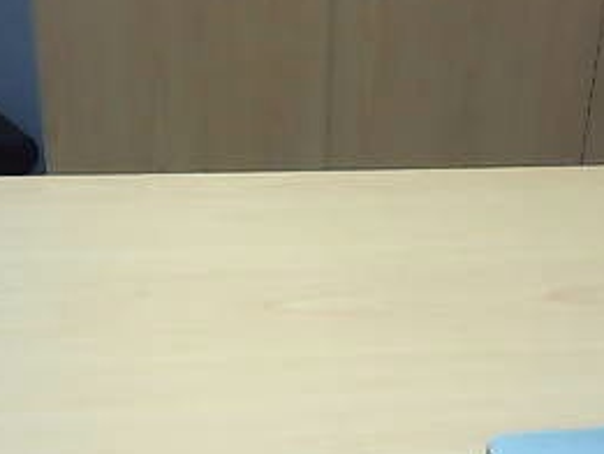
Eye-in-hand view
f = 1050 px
Input: What's the depth to the point at (158, 40) (feet)?
Output: 6.2ft.
Input: Which has the larger depth value, the point at (547, 200) or the point at (209, 63)?
Output: The point at (209, 63).
Input: Quick one: depth of the point at (24, 167) (feet)?
Output: 6.4ft.
Input: Next, the distance between the point at (54, 126) and the point at (209, 63). I need it in feet.
Output: 1.0ft.
Input: The point at (54, 126) nearer to the lens than the point at (512, 316)? Reply YES or NO.
Output: NO.
Input: How far from the camera would you say the point at (359, 198) is (feet)?
Output: 2.3ft.
Input: How much distance lies between the point at (547, 200) and the point at (512, 316), point to point (feet)?
Output: 0.6ft.
